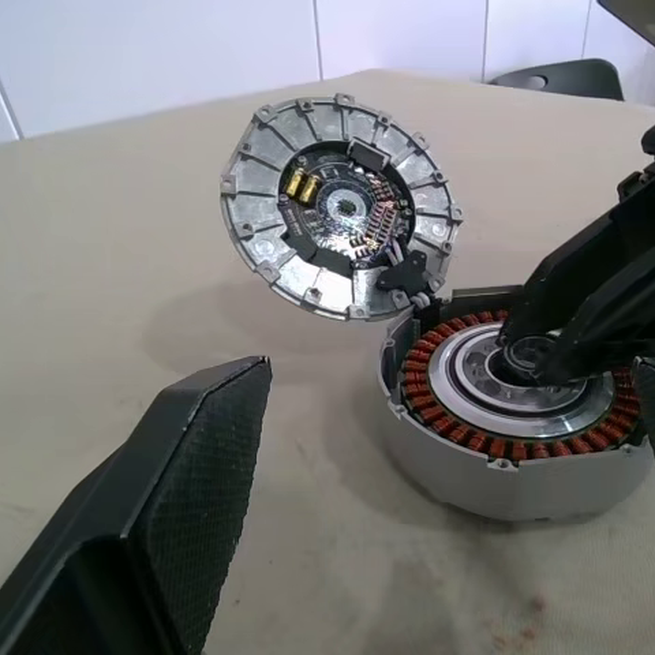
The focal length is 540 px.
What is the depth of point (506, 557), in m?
0.150
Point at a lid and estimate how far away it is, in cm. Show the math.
Location: (274, 178)
Endpoints: (232, 156), (447, 263)
Apparent size = √((447 - 232)² + (263 - 156)²) = 240 px
Physical size ≈ 8.8 cm
Distance = focal length × physical size / apparent size = 540 × 8.8 / 240 = 19.8 cm
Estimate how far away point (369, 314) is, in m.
0.192
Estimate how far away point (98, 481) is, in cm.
6.2
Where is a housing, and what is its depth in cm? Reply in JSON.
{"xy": [513, 479], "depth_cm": 14.0}
